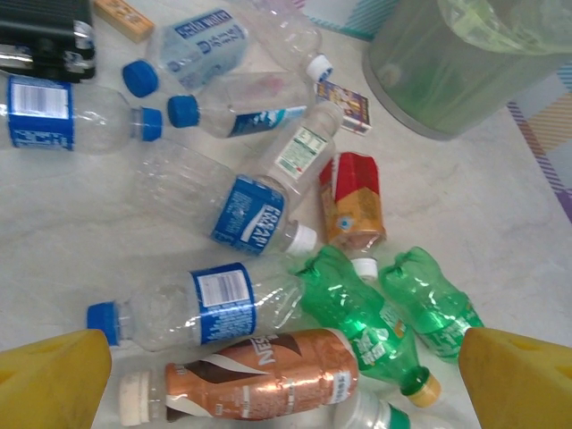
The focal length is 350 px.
**Give me the depth of point (300, 276). Roughly is fine.**
Roughly 30 cm

**Estimate, in the real 3D scene, the distance from point (365, 330) to the bottles at (223, 305). Roughly is fine.**
Roughly 12 cm

**Looking at this photo, is point (450, 199) farther from the camera than the bottles at (223, 305)?**
Yes

**Depth check: which is nearer the camera, point (187, 228) or the brown bottle at (258, 385)?**
The brown bottle at (258, 385)

**Depth estimate for point (360, 324), please. Roughly is fine.**
Roughly 29 cm

**How far from the camera would you say point (19, 126) is? Roughly is fine.**
Roughly 26 cm

**Is it more than 90 cm from the camera to point (221, 154)?**
No

